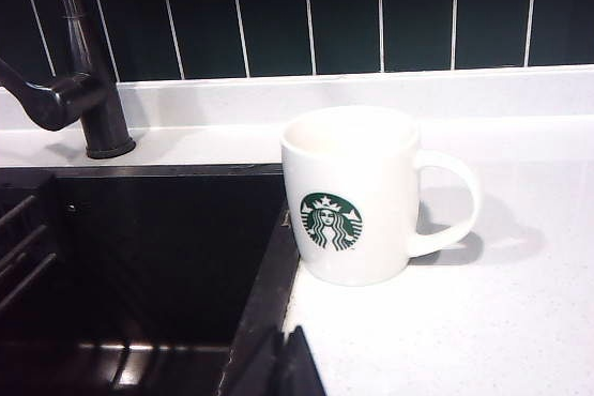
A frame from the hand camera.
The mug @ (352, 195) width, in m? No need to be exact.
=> That'd be about 0.11 m.
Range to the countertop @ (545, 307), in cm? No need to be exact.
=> Close to 28 cm.
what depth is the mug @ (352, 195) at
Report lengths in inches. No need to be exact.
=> The camera is 11 in from the mug @ (352, 195).
